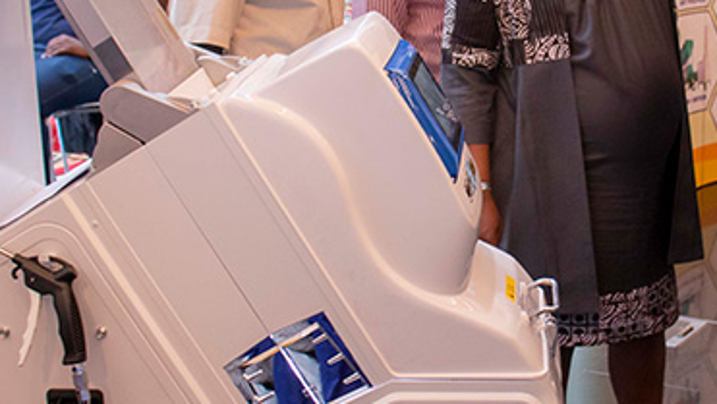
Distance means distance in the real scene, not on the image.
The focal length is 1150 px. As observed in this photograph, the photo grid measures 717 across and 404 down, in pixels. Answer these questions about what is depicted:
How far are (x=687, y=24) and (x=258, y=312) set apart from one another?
3968 mm

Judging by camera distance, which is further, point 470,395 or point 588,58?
point 588,58

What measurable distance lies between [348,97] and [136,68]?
0.35 meters

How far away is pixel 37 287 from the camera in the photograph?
4.51ft

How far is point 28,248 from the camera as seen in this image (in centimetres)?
140

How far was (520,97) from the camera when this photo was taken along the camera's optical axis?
214 centimetres

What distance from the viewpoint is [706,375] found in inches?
127

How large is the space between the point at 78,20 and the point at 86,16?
0.01 metres

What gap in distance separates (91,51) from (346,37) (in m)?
0.36

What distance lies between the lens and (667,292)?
7.55 feet

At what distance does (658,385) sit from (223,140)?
1.42 m

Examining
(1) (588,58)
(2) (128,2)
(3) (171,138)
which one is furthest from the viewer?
(1) (588,58)

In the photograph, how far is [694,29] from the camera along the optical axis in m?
4.95

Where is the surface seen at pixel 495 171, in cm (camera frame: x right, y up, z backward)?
(27, 6, -224)

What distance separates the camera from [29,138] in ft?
5.54

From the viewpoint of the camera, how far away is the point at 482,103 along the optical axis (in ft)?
7.24

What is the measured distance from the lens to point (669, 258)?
7.41ft

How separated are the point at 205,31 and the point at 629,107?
81 centimetres

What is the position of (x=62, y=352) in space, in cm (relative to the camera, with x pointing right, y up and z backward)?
(-35, -18, -144)

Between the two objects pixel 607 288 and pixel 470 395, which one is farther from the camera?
pixel 607 288

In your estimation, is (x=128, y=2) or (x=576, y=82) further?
(x=576, y=82)

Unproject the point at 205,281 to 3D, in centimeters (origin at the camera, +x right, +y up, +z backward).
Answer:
(-17, -9, -137)

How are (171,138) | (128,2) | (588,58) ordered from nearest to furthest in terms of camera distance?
(171,138)
(128,2)
(588,58)
